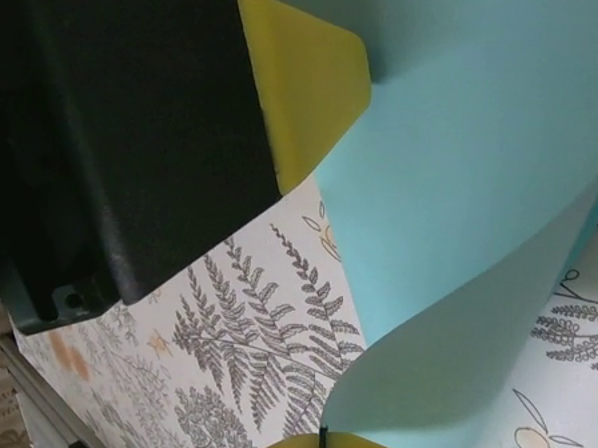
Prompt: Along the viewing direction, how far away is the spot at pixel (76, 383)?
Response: About 40.9cm

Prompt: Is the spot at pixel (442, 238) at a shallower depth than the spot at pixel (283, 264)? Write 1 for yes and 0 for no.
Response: 1

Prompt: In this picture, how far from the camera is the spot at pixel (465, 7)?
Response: About 10.4cm

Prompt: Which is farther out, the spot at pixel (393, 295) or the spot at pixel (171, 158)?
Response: The spot at pixel (393, 295)

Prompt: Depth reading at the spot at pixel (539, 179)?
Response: About 10.2cm

